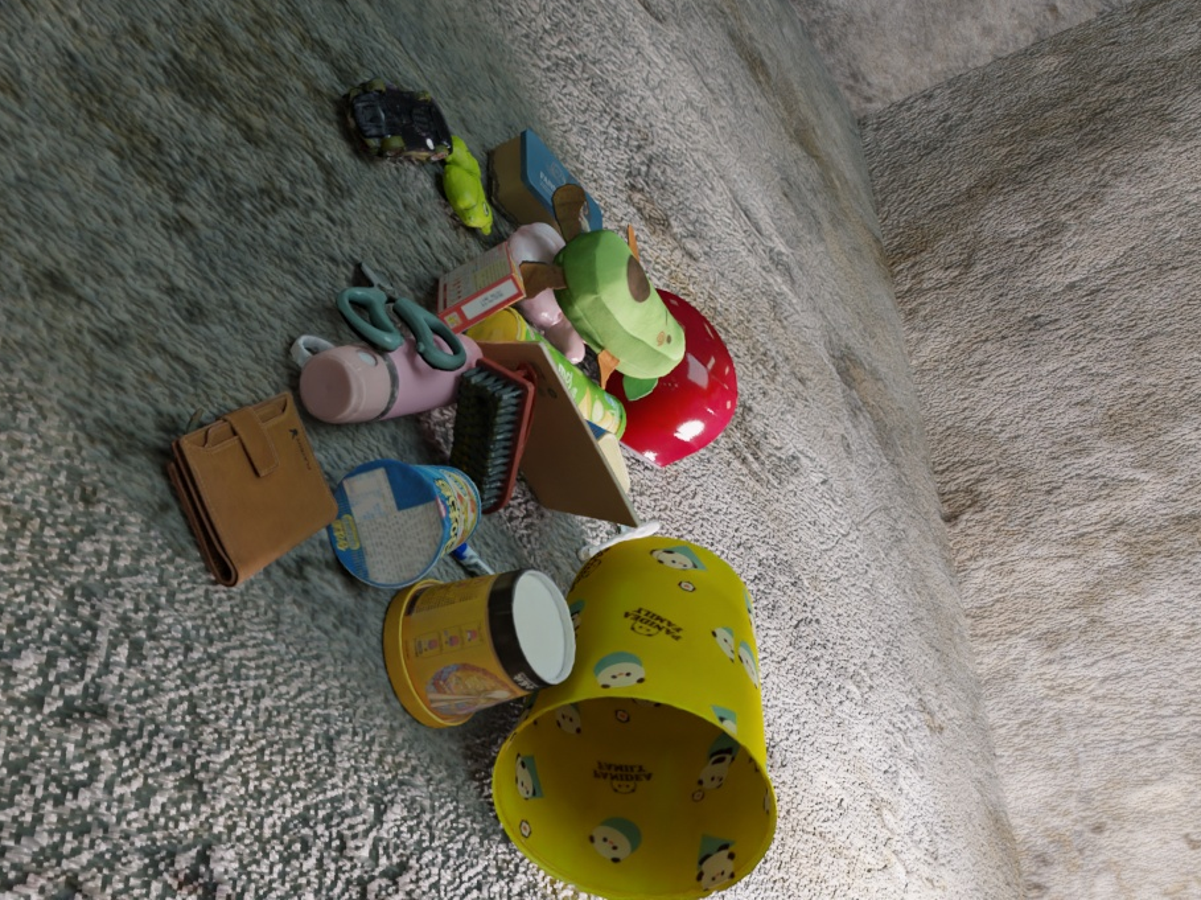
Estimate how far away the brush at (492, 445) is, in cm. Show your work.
Edge pixels: (508, 370), (483, 512)
Real size parallel to the image plane ≈ 12.8 cm
Size in the image = √((508 - 483)² + (512 - 370)²) = 144 px
Focal length ≈ 1210 px
Distance = focal length × real size / size in the image = 1210 × 12.8 / 144 = 107.6 cm
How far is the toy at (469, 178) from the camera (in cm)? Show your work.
Edge pixels: (453, 134), (480, 233)
Real size parallel to the image plane ≈ 10.6 cm
Size in the image = √((480 - 453)² + (233 - 134)²) = 103 px
Distance = focal length × real size / size in the image = 1210 × 10.6 / 103 = 124.5 cm
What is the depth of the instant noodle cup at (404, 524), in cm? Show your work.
Edge pixels: (329, 524), (477, 524)
Real size parallel to the image plane ≈ 11.7 cm
Size in the image = 477 - 329 = 148 px
Distance = focal length × real size / size in the image = 1210 × 11.7 / 148 = 95.7 cm
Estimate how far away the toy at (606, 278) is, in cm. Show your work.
Edge pixels: (553, 198), (681, 362)
Real size parallel to the image plane ≈ 22.3 cm
Size in the image = √((681 - 553)² + (362 - 198)²) = 208 px
Distance = focal length × real size / size in the image = 1210 × 22.3 / 208 = 129.7 cm
